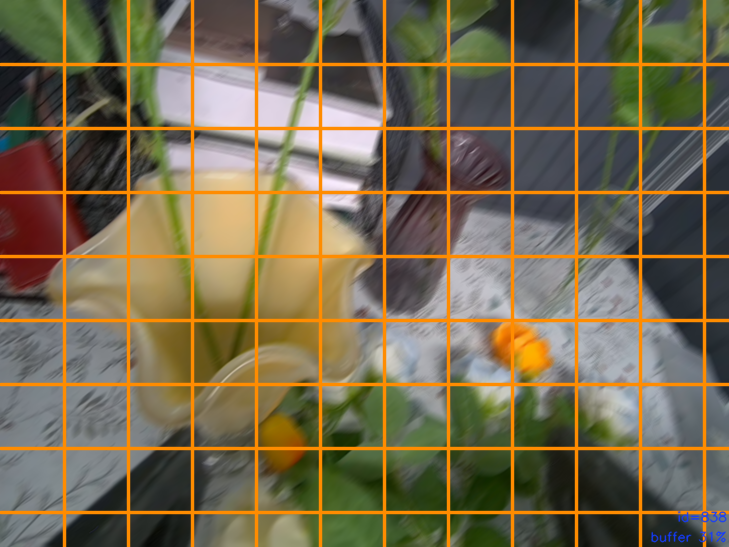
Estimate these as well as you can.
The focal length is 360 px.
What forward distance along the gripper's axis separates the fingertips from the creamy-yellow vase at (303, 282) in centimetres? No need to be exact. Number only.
14
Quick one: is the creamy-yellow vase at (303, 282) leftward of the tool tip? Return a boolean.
True
